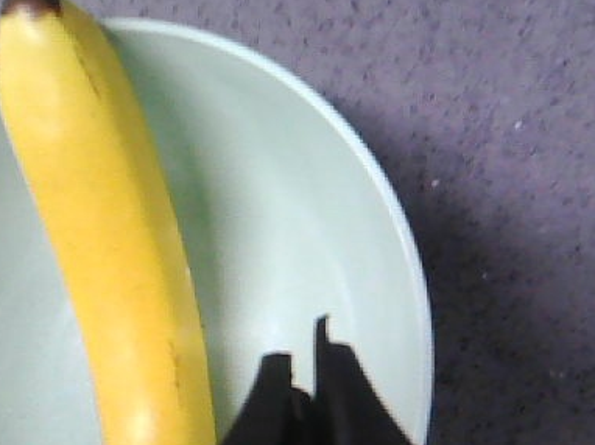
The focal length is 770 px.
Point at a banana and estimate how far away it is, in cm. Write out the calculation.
Position in the image: (70, 109)
Opposite edges: (61, 271), (179, 238)
Size in pixels = sqrt((179 - 61)**2 + (271 - 238)**2) = 123 px
Physical size ~ 3.8 cm
Distance from the camera = focal length * physical size / size in pixels = 770 * 3.8 / 123 = 23.8 cm
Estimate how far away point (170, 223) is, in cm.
25.1
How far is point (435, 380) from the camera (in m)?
0.293
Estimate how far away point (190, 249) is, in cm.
29.7
